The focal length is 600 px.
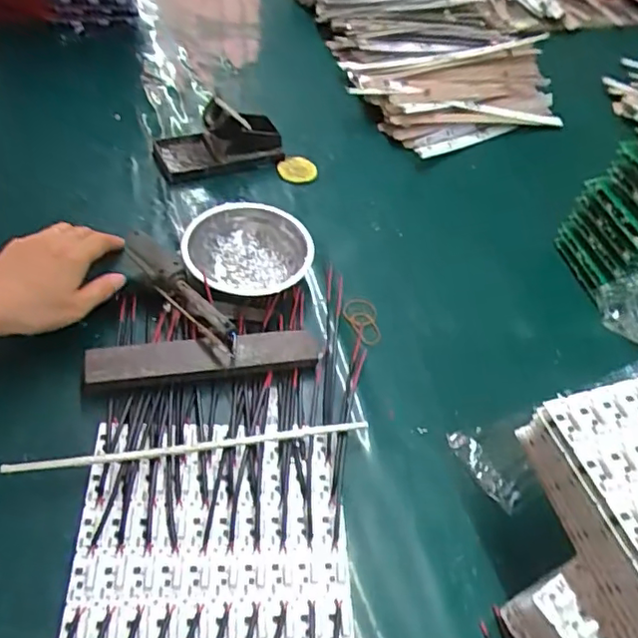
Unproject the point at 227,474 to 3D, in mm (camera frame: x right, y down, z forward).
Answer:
(-74, 125, 482)

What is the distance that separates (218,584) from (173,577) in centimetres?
3.2

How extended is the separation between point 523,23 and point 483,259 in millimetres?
556

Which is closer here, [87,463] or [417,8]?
[87,463]

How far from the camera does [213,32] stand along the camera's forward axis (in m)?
2.379

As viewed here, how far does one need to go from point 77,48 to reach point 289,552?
759 millimetres

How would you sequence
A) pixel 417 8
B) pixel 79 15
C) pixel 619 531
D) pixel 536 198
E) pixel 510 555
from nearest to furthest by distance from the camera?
pixel 619 531 → pixel 510 555 → pixel 536 198 → pixel 79 15 → pixel 417 8

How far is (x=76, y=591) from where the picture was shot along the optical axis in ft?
1.343

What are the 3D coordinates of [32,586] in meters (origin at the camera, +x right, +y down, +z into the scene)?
(-0.196, 0.183, 0.408)

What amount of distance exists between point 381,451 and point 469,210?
0.371 metres

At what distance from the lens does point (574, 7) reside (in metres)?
1.081

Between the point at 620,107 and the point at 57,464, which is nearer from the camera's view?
the point at 57,464

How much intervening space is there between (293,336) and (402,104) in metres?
0.401

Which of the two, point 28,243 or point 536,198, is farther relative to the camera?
point 536,198

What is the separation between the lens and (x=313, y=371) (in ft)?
1.820

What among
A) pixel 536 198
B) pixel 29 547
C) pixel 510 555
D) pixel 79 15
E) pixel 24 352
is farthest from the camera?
pixel 79 15

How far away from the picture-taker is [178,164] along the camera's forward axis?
69.7 centimetres

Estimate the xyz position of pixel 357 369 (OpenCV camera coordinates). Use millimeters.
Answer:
(36, 48, 563)

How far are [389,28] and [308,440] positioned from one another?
69.6 cm

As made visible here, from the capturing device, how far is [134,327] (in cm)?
56.7

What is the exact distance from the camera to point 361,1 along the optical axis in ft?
3.111

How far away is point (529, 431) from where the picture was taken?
1.436 feet

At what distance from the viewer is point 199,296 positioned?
0.549 metres
